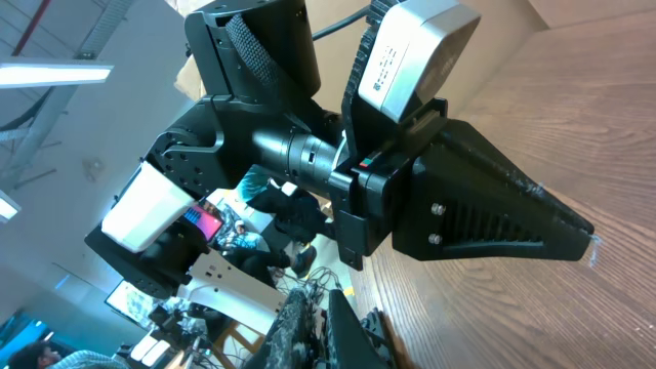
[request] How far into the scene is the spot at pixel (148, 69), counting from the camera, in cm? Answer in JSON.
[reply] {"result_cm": 318}
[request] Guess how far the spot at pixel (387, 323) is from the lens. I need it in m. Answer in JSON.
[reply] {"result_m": 0.62}
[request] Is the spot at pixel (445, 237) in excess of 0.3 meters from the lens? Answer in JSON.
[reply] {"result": false}
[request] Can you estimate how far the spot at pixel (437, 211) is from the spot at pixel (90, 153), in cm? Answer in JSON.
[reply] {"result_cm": 400}
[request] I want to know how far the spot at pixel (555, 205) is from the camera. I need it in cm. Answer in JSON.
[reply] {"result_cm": 15}
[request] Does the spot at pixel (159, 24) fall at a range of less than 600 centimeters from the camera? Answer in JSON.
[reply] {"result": true}
